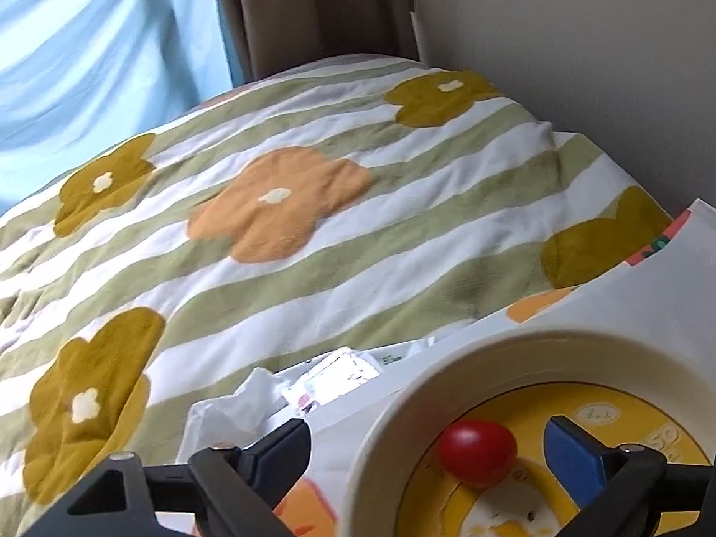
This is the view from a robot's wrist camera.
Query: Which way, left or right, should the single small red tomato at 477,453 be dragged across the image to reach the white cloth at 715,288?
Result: Right
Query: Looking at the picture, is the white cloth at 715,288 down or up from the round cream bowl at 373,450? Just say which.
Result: Up
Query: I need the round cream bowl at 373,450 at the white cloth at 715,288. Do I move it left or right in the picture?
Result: Right
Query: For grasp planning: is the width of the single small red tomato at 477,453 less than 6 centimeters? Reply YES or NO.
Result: YES
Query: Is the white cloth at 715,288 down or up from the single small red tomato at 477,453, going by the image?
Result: Up
